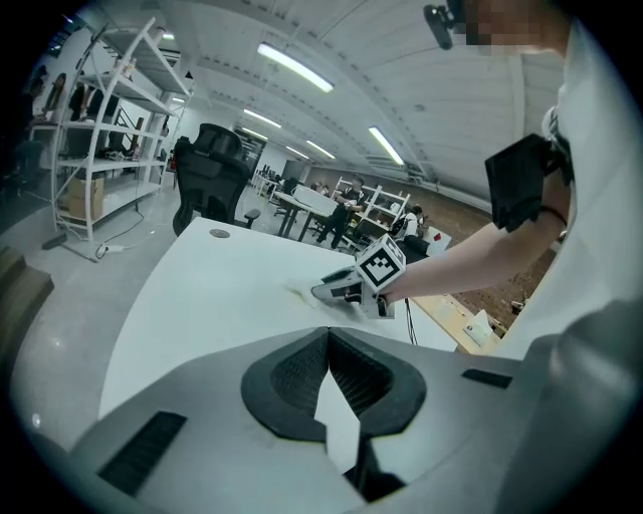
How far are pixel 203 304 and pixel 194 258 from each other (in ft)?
0.402

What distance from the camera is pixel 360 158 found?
4.478 m

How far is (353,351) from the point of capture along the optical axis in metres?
0.078

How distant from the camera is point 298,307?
0.931 ft

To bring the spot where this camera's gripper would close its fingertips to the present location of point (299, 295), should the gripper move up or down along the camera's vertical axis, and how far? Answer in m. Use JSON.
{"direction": "down", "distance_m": 0.034}

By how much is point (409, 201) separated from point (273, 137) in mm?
5516

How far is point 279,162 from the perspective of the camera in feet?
18.473

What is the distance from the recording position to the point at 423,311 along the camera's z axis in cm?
53.7

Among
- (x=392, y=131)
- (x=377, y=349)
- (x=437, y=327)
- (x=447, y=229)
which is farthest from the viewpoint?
(x=447, y=229)

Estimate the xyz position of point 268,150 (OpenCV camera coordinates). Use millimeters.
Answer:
(-2281, -4309, 5312)

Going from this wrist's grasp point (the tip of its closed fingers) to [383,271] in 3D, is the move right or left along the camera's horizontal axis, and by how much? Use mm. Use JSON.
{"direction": "right", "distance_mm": 93}

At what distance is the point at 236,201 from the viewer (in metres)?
0.786

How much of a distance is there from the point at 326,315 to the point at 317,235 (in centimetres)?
378.5

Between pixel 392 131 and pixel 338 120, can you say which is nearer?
pixel 392 131

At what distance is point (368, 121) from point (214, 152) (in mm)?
3404

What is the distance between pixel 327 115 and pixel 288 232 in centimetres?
320.3

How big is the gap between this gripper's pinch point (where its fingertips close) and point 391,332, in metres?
0.307

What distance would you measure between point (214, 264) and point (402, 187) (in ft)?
16.107

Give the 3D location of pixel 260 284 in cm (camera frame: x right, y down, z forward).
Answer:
(-12.8, 6.0, 29.0)

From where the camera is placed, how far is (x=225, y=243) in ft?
1.150

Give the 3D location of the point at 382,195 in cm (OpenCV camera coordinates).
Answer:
(167.5, -172.9, 408.3)

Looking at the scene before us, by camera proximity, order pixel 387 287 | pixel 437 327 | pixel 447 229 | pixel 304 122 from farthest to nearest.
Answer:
pixel 304 122 > pixel 447 229 > pixel 437 327 > pixel 387 287

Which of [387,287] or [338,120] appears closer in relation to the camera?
[387,287]

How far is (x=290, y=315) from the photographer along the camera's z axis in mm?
256

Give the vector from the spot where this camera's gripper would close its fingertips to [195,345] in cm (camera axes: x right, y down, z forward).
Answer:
(-16.1, 5.5, 2.2)

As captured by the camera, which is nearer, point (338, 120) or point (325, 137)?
point (338, 120)

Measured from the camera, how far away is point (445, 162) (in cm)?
237.7
